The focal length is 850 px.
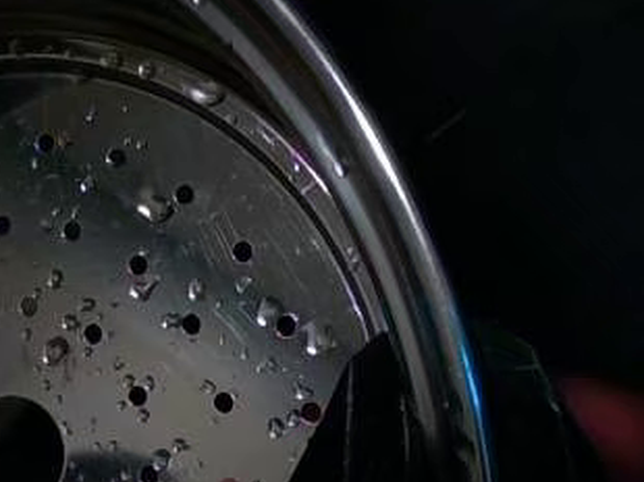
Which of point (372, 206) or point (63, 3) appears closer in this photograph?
point (372, 206)

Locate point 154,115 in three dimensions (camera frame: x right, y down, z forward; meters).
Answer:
(-0.031, -0.024, 0.162)

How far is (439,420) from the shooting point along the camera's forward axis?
0.260 ft

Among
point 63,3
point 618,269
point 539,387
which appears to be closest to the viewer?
point 539,387

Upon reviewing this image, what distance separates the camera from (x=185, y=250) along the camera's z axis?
15.9 cm

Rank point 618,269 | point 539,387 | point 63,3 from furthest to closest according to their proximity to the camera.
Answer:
point 618,269, point 63,3, point 539,387

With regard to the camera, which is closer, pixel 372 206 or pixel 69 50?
pixel 372 206

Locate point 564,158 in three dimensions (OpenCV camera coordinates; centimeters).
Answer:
(7.5, -2.5, 25.9)

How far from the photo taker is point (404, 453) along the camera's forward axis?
2.99 inches

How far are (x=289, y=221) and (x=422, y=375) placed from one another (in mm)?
74

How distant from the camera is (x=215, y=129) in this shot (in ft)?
0.522

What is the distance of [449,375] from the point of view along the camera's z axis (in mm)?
79

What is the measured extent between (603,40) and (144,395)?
0.651 ft

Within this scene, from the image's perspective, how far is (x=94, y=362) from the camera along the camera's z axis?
0.168 m

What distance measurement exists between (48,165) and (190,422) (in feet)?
0.183

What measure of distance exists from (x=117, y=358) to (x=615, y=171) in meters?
0.156

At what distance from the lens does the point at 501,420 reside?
2.98 inches

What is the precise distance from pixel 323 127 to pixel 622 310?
0.482 ft

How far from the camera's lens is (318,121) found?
3.85 inches

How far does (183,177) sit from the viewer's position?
160 millimetres

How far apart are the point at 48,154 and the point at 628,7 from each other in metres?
0.205

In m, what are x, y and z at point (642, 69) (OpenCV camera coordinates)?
(0.101, -0.054, 0.263)

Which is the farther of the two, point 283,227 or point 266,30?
point 283,227
